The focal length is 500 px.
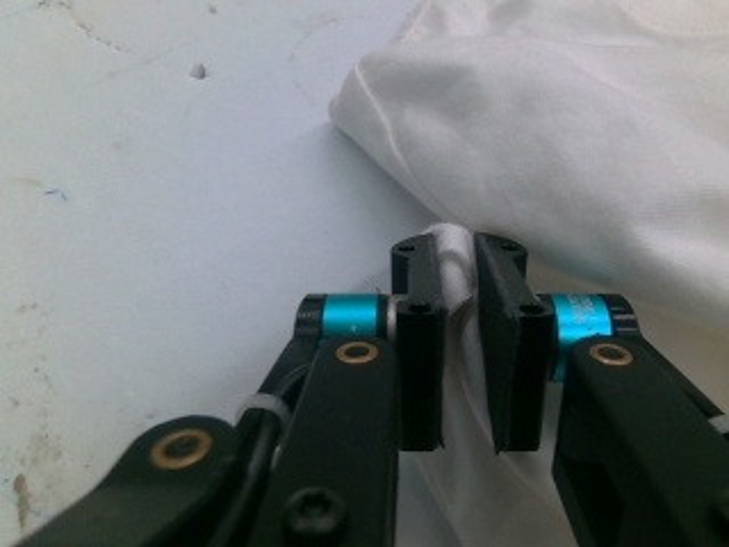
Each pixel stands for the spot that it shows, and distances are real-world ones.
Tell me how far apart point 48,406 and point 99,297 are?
0.028 metres

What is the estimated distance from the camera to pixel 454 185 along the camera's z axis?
0.109 m

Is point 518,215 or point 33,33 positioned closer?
point 518,215

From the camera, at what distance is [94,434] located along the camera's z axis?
11.6cm

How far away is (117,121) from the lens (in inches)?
6.34

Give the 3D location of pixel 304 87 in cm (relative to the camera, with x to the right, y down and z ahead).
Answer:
(-1.9, -6.1, 16.6)

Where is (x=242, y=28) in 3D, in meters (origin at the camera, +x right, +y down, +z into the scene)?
(-0.043, -0.088, 0.181)

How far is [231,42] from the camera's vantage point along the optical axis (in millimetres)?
178

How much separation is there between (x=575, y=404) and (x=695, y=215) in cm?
4.6

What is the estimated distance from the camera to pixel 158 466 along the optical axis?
0.057 m

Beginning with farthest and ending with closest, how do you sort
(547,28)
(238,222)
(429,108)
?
(547,28), (238,222), (429,108)

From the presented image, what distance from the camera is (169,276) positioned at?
13.4 cm

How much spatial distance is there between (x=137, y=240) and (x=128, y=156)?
3.1 cm

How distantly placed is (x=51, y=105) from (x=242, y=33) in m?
0.066

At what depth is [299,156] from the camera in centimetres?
15.2

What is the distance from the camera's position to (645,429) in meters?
0.054

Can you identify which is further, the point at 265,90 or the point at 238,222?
the point at 265,90
